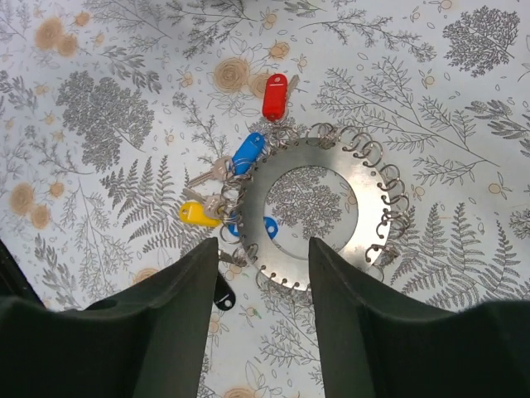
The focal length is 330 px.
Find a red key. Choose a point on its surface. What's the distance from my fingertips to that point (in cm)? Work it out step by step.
Where the fingertips would meet: pixel (262, 244), depth ~ 14.9 cm
Red key: pixel (275, 99), depth ~ 31.3 cm
Forward = object depth - fingertip depth = 31.3 - 14.9 = 16.4 cm
Right of the fingertips ~ 1.1 cm
Down from the fingertips ~ -11.9 cm
Total distance = sqrt(forward**2 + right**2 + down**2) = sqrt(16.4**2 + 1.1**2 + (-11.9)**2) = 20.3 cm
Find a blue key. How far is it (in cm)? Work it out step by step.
Position in the image: (251, 148)
Opposite edges: (233, 172), (261, 134)
Apparent size = sqrt((261 - 233)**2 + (172 - 134)**2) = 47 px
Real size ~ 4.6 cm
Distance = focal length * real size / apparent size = 330 * 4.6 / 47 = 32.3 cm
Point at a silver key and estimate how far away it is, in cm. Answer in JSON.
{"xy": [219, 172], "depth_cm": 32.6}
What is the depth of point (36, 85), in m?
0.421
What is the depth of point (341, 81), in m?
0.307
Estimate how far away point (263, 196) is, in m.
0.312
